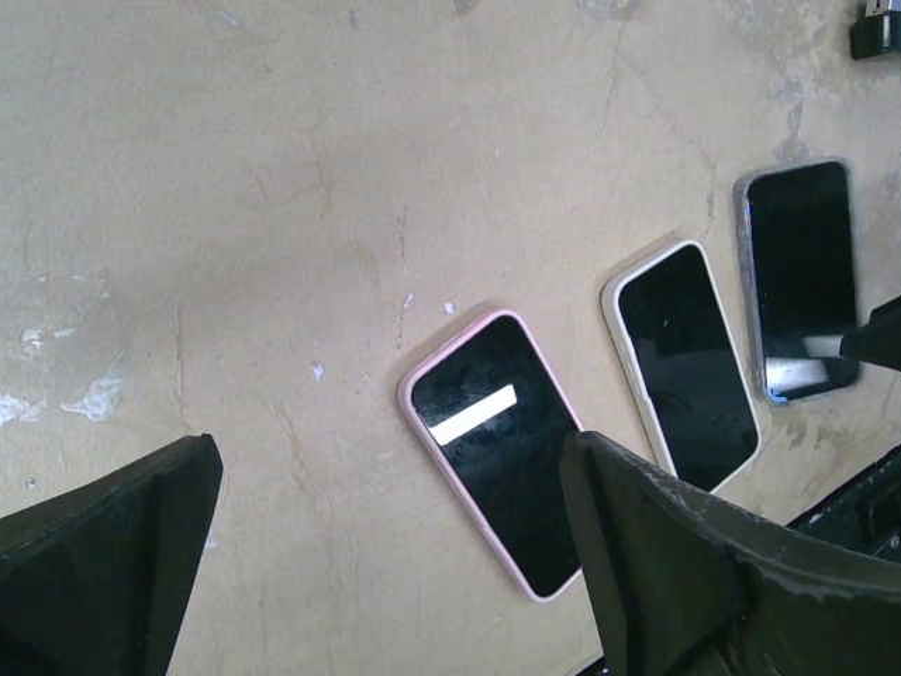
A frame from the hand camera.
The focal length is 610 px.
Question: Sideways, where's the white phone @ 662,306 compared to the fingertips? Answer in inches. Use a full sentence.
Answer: The left/right gap between the gripper fingers and the white phone @ 662,306 measures 5.6in right.

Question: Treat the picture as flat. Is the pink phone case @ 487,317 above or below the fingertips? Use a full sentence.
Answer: In the picture, the pink phone case @ 487,317 is above the fingertips.

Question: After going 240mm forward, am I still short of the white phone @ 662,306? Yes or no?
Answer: no

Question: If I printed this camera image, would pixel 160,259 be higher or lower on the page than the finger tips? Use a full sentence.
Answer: Pixel 160,259 is higher in the camera image.

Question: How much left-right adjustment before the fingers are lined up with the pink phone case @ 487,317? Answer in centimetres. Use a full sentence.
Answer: With respect to the gripper tips, the lateral displacement of the pink phone case @ 487,317 is 3.9cm right.

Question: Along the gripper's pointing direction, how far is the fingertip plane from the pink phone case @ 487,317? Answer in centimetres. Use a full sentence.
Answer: Along the tool axis, the pink phone case @ 487,317 sits beyond the tool tip by 12.6cm.

